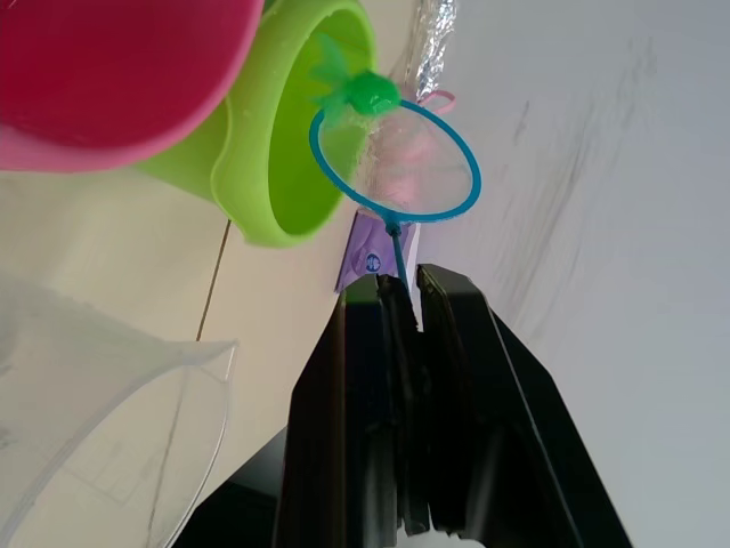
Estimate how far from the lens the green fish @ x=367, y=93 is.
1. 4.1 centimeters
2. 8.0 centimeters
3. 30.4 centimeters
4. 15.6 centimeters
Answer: 4. 15.6 centimeters
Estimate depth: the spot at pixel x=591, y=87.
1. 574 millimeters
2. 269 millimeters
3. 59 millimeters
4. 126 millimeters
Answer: 1. 574 millimeters
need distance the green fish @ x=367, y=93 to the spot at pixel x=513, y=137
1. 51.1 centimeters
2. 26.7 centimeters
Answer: 1. 51.1 centimeters
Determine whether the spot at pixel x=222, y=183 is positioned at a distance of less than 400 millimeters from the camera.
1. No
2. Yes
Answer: 2. Yes
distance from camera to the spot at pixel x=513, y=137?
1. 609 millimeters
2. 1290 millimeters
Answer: 1. 609 millimeters
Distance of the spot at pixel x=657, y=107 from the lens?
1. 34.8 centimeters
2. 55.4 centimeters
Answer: 2. 55.4 centimeters
